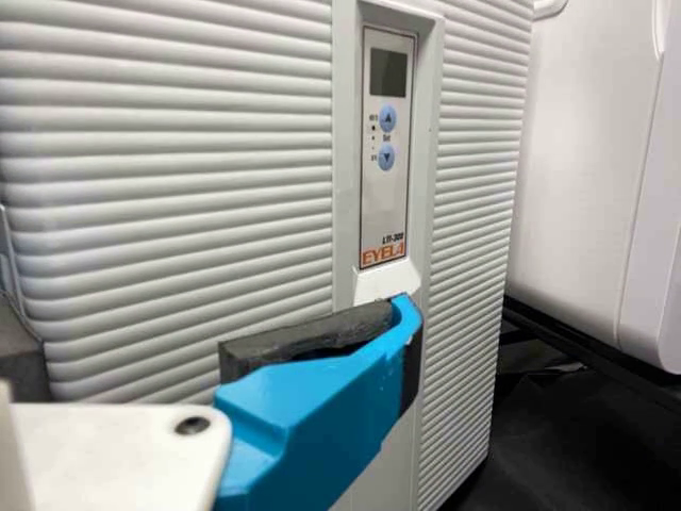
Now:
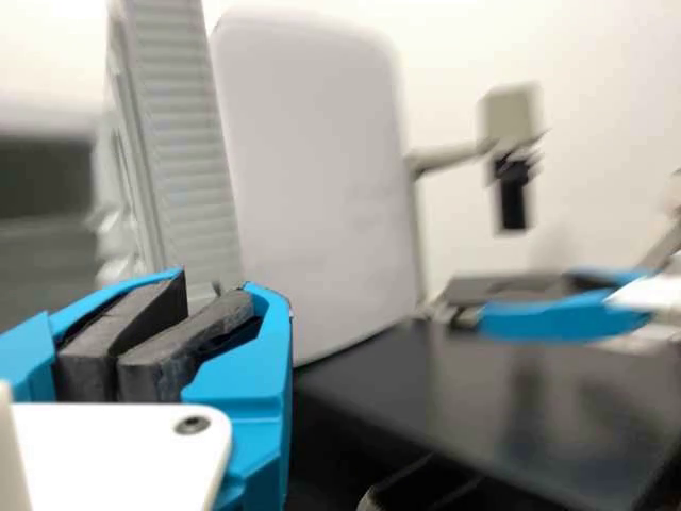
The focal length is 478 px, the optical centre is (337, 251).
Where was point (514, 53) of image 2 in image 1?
out of view
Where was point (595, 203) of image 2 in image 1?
out of view
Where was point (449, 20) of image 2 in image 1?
out of view
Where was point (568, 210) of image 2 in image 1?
out of view
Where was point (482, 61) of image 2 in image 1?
out of view
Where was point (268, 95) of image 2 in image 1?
out of view
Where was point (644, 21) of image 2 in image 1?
out of view
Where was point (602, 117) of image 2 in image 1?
out of view
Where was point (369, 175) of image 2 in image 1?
out of view
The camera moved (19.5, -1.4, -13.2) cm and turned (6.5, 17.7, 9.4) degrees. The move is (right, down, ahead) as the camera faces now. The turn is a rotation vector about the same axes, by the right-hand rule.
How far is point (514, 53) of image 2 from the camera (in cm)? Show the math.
Same point in image 1: out of view, so can't triangulate
Depth by eye ≈ 89.6 cm
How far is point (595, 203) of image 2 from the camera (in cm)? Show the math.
Same point in image 1: out of view, so can't triangulate
Depth by eye ≈ 84.7 cm
